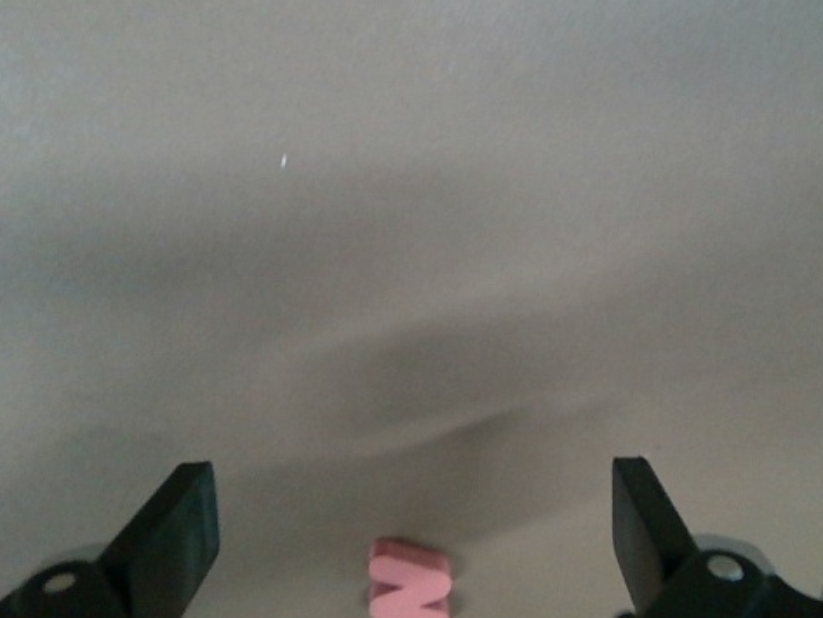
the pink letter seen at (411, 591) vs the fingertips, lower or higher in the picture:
lower
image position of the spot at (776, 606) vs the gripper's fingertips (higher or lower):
lower
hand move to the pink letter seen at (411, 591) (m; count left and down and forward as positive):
[0.003, 0.051, 0.026]
